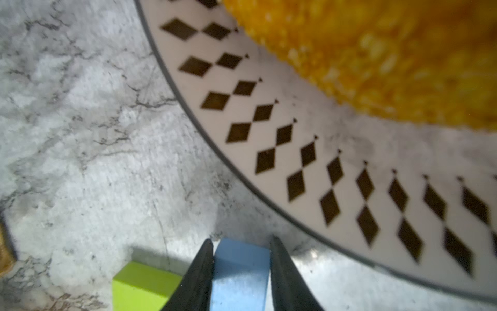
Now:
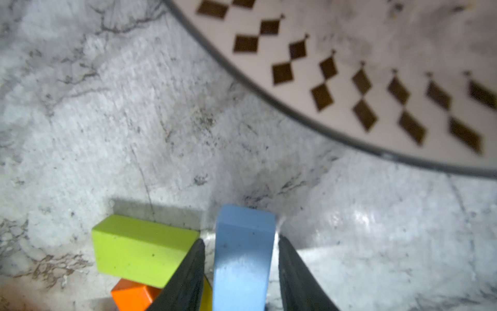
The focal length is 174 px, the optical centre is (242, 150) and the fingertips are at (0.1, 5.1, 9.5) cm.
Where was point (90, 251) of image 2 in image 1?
[106, 293]
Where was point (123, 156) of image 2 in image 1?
[145, 209]
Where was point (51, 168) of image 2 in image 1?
[79, 214]
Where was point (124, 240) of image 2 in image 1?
[141, 292]
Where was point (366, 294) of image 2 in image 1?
out of view
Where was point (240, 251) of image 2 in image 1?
out of view
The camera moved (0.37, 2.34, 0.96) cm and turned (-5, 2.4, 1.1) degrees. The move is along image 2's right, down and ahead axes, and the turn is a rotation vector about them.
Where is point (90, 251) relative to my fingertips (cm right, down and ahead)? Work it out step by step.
Same point in image 1: (106, 293)
Lens distortion: small, but non-square pixels can throw off triangulation
Depth ≈ 12.4 cm
Right of the camera ≈ -10.8 cm
Down from the camera ≈ 6.7 cm
Offset = (right, down, depth) − fingertips = (-10.8, 6.7, 12.4) − (0.1, 5.1, 9.5) = (-10.9, 1.6, 2.9) cm
Would the fingertips close on that exact spot? no
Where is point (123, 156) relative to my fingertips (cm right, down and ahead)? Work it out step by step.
Same point in image 1: (145, 209)
Lens distortion: small, but non-square pixels can throw off triangulation
Depth ≈ 10.2 cm
Right of the camera = (x − centre x) × depth / focal length = (123 − 242) × 10.2 / 174 = -7.0 cm
Down from the camera = (y − centre y) × depth / focal length = (156 − 150) × 10.2 / 174 = 0.4 cm
Offset = (right, down, depth) − fingertips = (-7.0, 0.4, 10.2) − (0.1, 5.1, 9.5) = (-7.1, -4.7, 0.7) cm
Would the fingertips close on that exact spot? no
